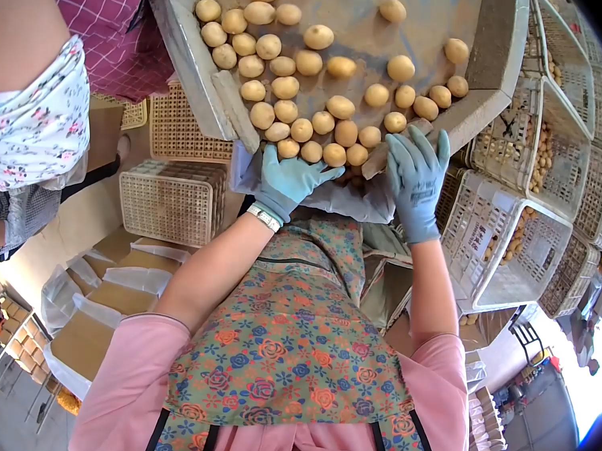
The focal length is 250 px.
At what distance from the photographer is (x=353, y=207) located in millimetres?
648

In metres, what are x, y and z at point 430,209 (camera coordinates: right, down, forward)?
(0.214, -0.026, 0.367)

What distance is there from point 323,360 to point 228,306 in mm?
146

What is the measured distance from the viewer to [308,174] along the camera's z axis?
1.525 ft

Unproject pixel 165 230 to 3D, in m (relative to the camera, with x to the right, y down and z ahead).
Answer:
(-0.670, 0.023, 1.107)

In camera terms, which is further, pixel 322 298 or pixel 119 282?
pixel 119 282

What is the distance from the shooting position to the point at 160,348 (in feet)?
0.74

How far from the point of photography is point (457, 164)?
0.75 meters

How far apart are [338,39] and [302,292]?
1.422 ft

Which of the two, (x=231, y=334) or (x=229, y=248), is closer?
(x=231, y=334)

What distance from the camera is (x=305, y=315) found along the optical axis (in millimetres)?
309

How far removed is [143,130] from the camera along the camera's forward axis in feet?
3.63

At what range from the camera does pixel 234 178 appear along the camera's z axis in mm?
598

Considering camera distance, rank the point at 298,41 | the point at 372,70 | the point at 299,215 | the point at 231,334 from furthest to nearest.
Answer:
the point at 299,215
the point at 372,70
the point at 298,41
the point at 231,334

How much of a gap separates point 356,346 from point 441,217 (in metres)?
0.75

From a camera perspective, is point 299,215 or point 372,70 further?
point 299,215

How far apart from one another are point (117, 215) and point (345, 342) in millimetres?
1663

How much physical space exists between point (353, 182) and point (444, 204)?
371 mm

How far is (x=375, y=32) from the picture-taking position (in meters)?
0.32

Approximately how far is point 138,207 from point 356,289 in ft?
3.52

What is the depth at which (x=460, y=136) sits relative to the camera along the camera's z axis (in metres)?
0.33

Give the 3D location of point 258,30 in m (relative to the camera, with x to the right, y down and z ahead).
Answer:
(-0.060, -0.335, 0.324)

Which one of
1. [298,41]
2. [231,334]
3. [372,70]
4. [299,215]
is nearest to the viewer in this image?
[231,334]
